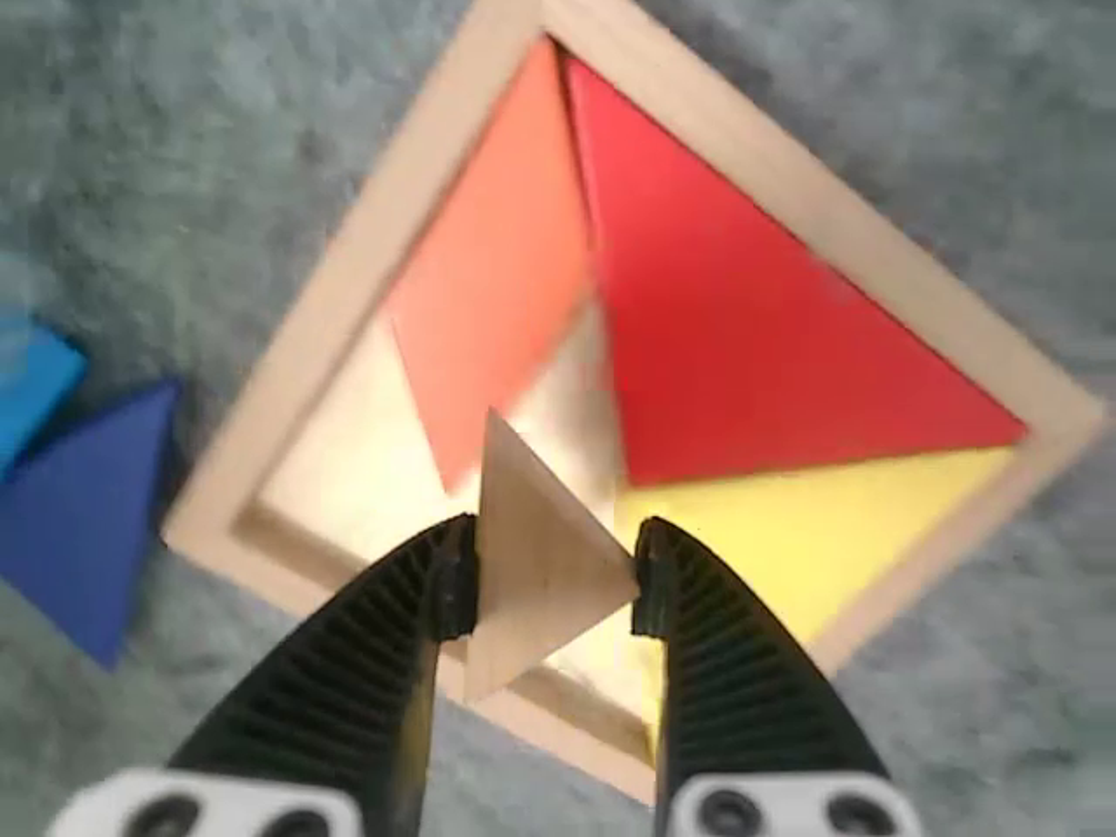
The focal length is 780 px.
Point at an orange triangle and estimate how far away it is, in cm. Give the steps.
Pixel: (487, 297)
Endpoints: (430, 225), (578, 311)
Apparent size = √((578 − 430)² + (311 − 225)²) = 171 px
True size ≈ 2.8 cm
Distance from the camera = focal length × true size / apparent size = 780 × 2.8 / 171 = 12.8 cm
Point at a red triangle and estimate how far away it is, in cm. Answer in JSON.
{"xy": [733, 332], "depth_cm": 13.3}
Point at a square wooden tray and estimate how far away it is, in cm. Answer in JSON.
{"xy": [375, 190], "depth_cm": 12.7}
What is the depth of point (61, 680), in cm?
17.7
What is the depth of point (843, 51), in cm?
12.2
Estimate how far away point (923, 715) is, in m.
0.175
